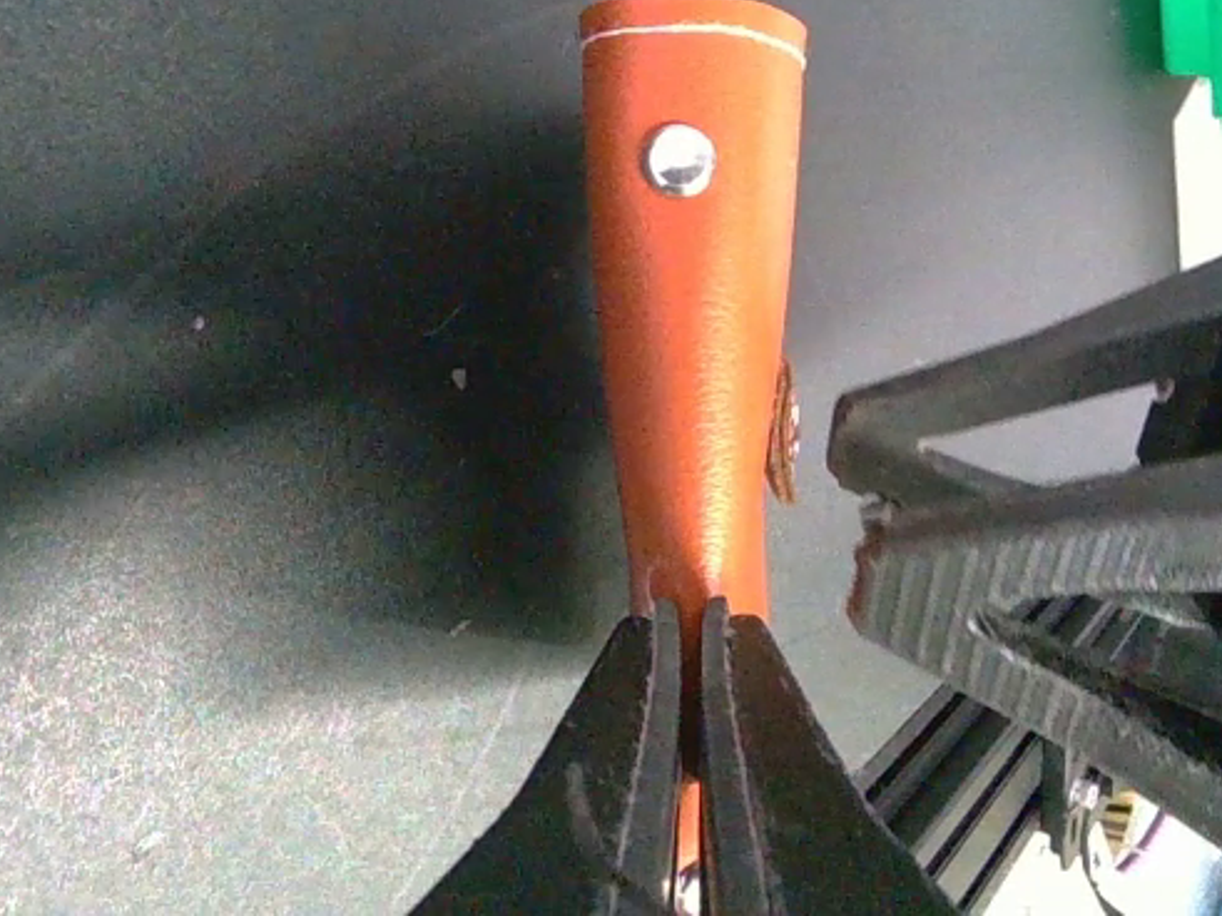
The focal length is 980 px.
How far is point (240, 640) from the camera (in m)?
0.120
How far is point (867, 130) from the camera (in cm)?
22.5
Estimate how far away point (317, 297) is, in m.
0.124
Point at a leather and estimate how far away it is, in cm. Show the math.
Location: (690, 270)
Edges: (603, 353), (780, 353)
Apparent span = 780 - 603 = 177 px
Actual span ≈ 1.7 cm
Depth = focal length * actual span / apparent span = 980 * 1.7 / 177 = 9.4 cm
